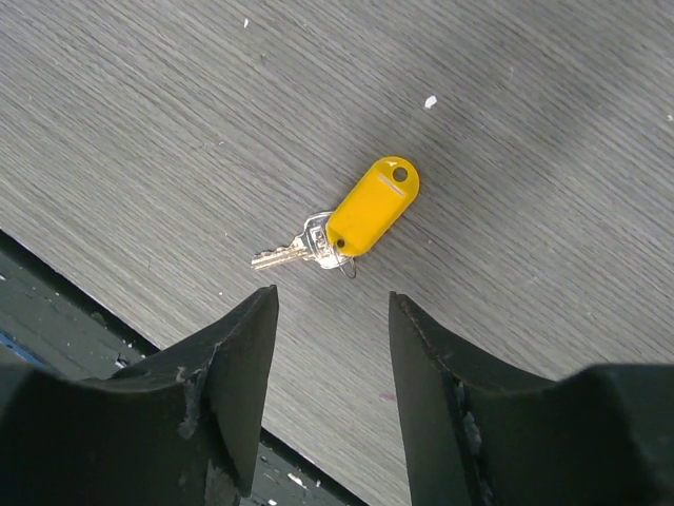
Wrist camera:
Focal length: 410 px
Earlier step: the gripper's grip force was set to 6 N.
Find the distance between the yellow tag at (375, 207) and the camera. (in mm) ~168 mm
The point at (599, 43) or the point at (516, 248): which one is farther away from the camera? the point at (516, 248)
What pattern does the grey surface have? Fine streaks, like wood grain
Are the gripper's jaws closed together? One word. No
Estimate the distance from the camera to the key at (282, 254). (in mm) ~193 mm
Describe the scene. A key with a yellow plastic tag lies on a grey, streaked surface scattered with a few small specks. Two dark gripper fingers reach in from the bottom of the view, spread apart. A dark strip crosses the lower left corner.
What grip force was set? 6 N
